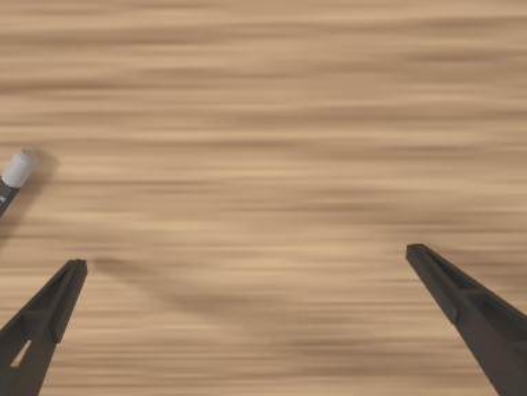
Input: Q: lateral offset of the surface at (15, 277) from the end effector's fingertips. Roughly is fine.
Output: left: 3 inches
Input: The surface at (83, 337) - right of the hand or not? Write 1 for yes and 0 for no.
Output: 0
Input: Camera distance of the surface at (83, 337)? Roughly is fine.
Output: around 7 inches
